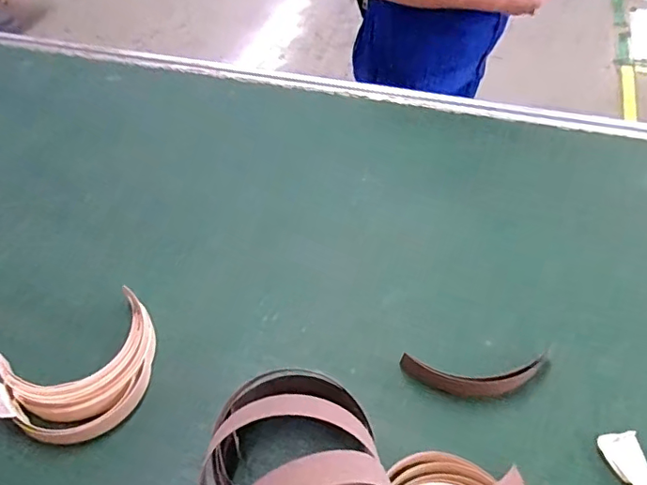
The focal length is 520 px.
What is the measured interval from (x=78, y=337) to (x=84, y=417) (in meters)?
0.118

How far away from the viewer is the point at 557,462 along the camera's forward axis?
1.559 feet

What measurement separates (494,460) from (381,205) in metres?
0.362

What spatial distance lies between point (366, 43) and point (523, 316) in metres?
0.744

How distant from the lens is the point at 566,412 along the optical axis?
1.673ft

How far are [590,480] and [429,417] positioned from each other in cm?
14.0

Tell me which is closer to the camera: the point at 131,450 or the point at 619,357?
the point at 131,450

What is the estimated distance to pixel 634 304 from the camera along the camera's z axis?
0.598 metres

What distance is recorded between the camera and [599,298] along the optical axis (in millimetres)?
609

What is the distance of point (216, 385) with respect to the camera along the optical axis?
1.762 feet

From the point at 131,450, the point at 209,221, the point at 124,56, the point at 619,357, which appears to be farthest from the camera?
the point at 124,56

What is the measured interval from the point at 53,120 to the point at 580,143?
0.844 m

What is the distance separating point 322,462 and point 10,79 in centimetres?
97.0

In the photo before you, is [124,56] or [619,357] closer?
[619,357]

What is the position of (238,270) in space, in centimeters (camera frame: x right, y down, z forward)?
(-11.0, 3.6, 66.0)

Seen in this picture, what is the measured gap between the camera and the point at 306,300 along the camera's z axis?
62.3 centimetres

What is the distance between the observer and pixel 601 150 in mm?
747

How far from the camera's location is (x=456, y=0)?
3.206 feet

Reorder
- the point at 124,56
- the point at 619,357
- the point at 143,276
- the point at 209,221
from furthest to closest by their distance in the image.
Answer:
the point at 124,56
the point at 209,221
the point at 143,276
the point at 619,357

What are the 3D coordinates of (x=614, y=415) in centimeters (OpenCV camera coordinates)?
(27.2, 16.3, 50.9)

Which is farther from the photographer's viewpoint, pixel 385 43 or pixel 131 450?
pixel 385 43

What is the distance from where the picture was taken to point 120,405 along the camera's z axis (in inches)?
19.72

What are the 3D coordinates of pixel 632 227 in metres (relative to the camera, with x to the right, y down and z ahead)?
(0.383, -0.018, 0.685)
